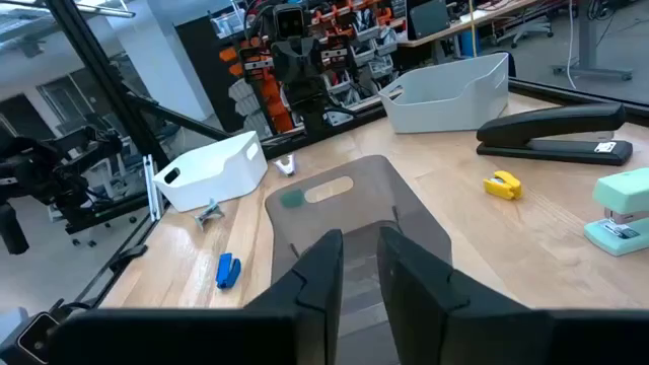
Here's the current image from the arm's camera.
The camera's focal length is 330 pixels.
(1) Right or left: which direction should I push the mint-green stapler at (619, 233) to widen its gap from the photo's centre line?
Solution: Right.
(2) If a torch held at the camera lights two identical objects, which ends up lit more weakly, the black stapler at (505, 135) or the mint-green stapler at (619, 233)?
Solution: The black stapler.
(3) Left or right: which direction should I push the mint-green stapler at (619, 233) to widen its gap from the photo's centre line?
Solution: Right.
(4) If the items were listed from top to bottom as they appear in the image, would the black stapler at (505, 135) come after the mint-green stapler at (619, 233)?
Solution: No.
